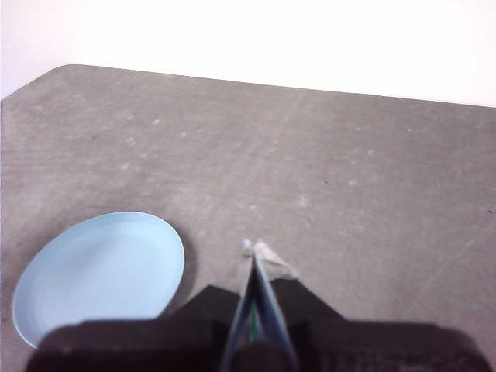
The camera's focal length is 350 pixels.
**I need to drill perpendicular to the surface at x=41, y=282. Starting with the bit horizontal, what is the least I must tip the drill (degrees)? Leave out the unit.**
65

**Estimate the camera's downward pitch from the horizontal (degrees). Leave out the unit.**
43

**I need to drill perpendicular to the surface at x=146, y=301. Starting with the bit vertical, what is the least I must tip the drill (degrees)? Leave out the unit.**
5

